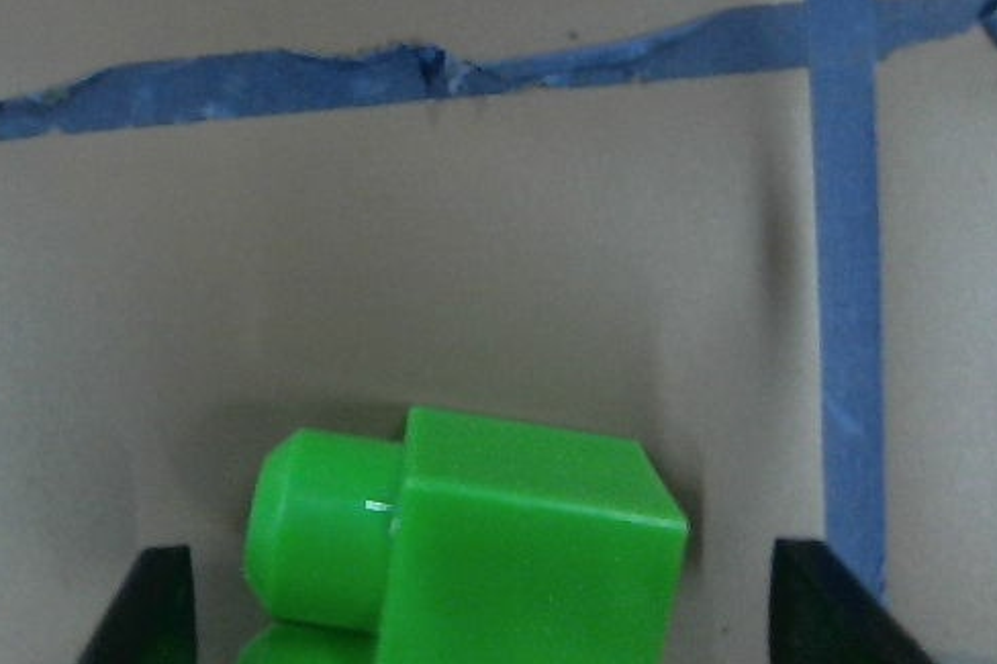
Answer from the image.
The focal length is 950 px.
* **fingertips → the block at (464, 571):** 3.8 centimeters.
